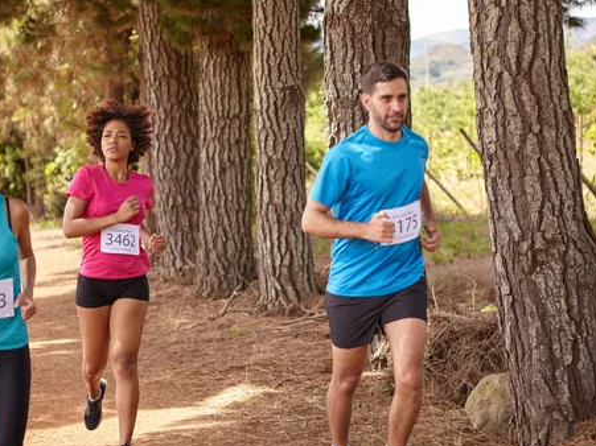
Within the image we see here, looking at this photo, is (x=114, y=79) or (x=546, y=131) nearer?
(x=546, y=131)

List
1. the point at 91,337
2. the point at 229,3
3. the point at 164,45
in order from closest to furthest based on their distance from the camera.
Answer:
the point at 91,337, the point at 229,3, the point at 164,45

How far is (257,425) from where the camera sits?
6.49 meters

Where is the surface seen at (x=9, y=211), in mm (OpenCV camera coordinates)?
(-1260, -49, 4345)

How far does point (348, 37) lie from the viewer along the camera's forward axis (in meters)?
7.36

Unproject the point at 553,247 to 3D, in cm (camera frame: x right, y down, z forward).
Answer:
(128, 12, 498)

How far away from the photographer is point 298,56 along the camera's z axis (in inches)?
400

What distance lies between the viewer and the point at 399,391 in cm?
457

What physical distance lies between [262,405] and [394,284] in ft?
8.63

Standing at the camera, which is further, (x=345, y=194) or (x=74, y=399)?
(x=74, y=399)

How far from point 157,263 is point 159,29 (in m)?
3.43

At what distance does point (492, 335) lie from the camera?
652 centimetres

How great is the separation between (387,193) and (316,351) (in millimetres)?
4072

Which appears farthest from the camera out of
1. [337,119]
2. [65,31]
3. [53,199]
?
[53,199]

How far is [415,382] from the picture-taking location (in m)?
4.53

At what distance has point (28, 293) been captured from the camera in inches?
172

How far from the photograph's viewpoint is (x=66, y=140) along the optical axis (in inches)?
975

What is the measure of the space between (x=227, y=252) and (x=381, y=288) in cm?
717

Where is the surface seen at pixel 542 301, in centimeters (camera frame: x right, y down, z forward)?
(124, 40, 502)

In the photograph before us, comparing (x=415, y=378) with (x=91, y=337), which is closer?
(x=415, y=378)

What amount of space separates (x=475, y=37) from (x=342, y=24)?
2.38m

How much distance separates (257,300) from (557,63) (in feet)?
21.7

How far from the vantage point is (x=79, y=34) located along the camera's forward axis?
15833 mm
